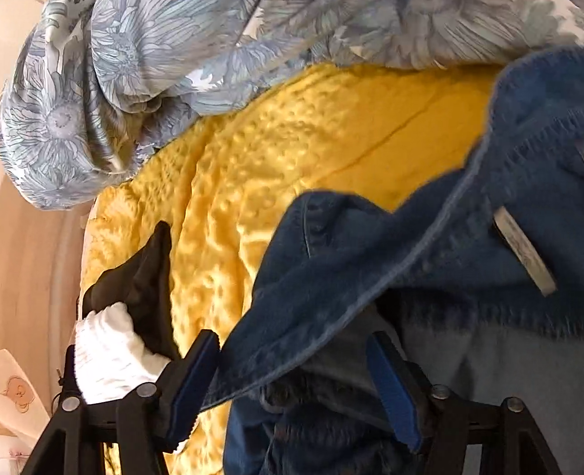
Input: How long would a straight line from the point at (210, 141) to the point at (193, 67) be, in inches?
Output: 6.0 in
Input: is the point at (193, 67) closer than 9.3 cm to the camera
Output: no
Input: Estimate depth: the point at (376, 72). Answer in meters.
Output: 0.223 m
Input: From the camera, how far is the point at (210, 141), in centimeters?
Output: 34.0 cm
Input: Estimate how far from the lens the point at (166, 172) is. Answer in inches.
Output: 15.8 in
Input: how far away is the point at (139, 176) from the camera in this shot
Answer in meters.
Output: 0.457 m
